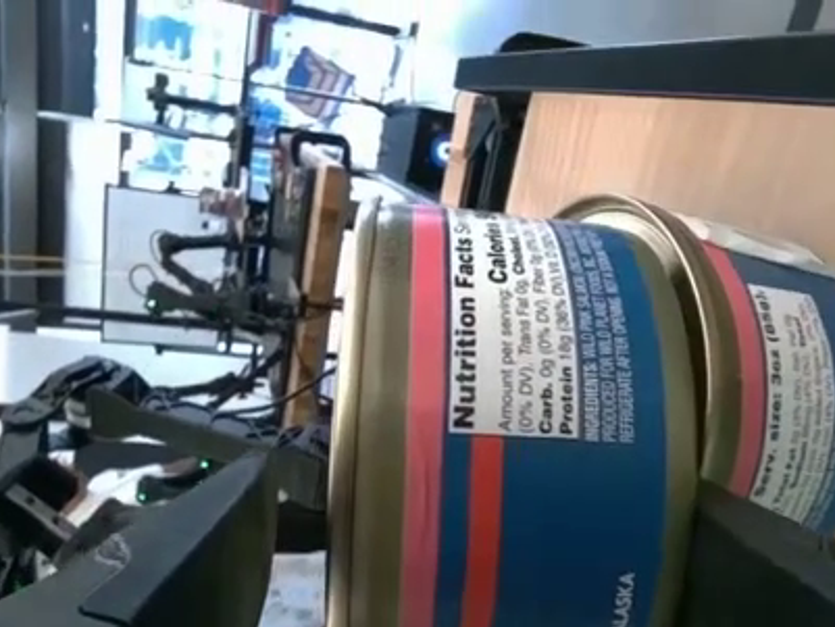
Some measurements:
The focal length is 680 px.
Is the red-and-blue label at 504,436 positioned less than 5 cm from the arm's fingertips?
Yes.

